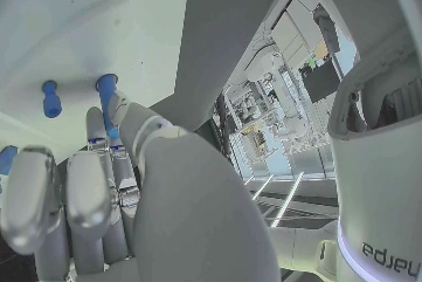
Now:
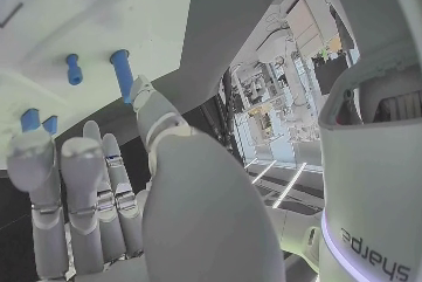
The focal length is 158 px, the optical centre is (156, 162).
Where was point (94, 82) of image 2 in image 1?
[76, 114]
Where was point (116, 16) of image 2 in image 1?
[100, 33]
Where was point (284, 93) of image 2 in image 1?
[275, 107]
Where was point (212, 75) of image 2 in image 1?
[207, 97]
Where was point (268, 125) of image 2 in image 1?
[262, 142]
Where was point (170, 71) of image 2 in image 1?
[163, 98]
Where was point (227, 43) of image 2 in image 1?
[222, 62]
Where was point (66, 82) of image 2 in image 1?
[42, 114]
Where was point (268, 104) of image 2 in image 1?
[260, 121]
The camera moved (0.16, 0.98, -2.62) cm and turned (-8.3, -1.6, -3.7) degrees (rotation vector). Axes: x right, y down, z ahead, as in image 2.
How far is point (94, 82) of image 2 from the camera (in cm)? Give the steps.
Same point in image 1: (76, 114)
Lens distortion: too large to triangulate
Estimated depth ≈ 17.5 cm
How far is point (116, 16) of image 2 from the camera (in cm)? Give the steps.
Same point in image 1: (100, 33)
Lens distortion: too large to triangulate
Estimated depth ≈ 10.7 cm
